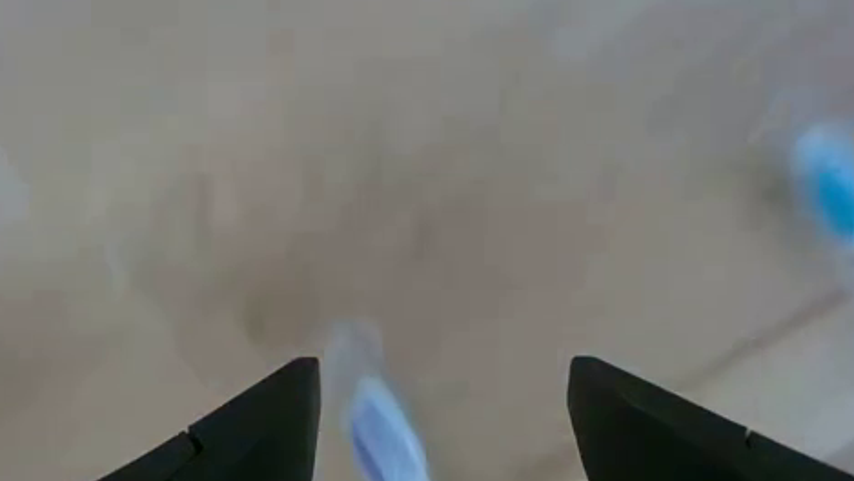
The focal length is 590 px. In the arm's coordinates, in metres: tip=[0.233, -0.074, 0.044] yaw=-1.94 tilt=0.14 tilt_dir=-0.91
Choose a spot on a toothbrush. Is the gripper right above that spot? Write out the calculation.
Toothbrush: at (845, 195)
Spot straight below the gripper: (410, 298)
Gap right in the picture ~ 0.119 m
Gap up in the picture ~ 0.027 m
Picture right, in the arm's axes = (cos(yaw), sin(yaw)) = (cos(-1.94), sin(-1.94)) = (-0.361, -0.933)
Picture up, in the arm's axes = (-sin(yaw), cos(yaw)) = (0.933, -0.361)
Move = gap right * picture right + gap up * picture up = 0.119 * (-0.361, -0.933) + 0.027 * (0.933, -0.361) = (-0.018, -0.121) m
Goal = tip + move = (0.233, -0.074) + (-0.018, -0.121) = (0.215, -0.195) m
Distance to move = sqrt((-0.018)**2 + (-0.121)**2) = 0.122 m
Lined up (within 0.02 m)? 0.122 >= 0.02, so no
